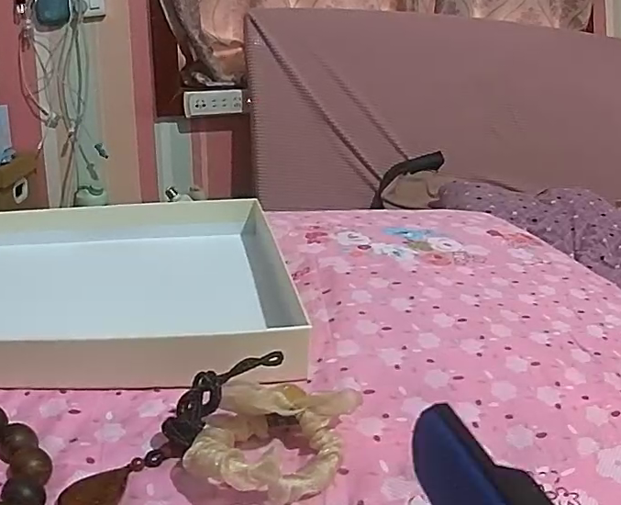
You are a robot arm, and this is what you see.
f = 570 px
Find out if the cream scrunchie at (272, 449) is farther than 10 cm from the camera
Format: JSON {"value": true}
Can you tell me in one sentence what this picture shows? A bed with a pink floral cover has an open shallow box, a cream scrunchie and some brown beads on it, with a padded headboard and a curtain behind.
Less than 60 cm from the camera: is that where the pink floral bedspread at (497, 339) is? Format: JSON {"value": true}
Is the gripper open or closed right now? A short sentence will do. I can't tell from this view, because a pair of jaws isn't clearly visible.
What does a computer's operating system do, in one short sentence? It manages the computer's hardware and lets other programs run.
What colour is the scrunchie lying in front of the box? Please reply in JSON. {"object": "scrunchie", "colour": "cream"}
